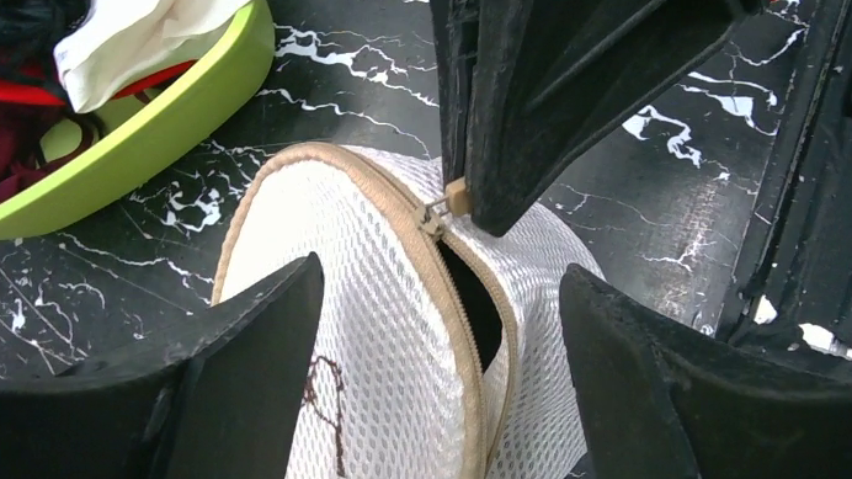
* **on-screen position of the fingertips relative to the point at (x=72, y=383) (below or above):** Above
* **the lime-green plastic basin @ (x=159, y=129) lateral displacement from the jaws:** Left: 161mm
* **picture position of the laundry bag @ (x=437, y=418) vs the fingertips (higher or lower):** Lower
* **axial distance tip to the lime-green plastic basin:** 144mm
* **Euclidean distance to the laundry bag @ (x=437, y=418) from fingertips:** 38mm
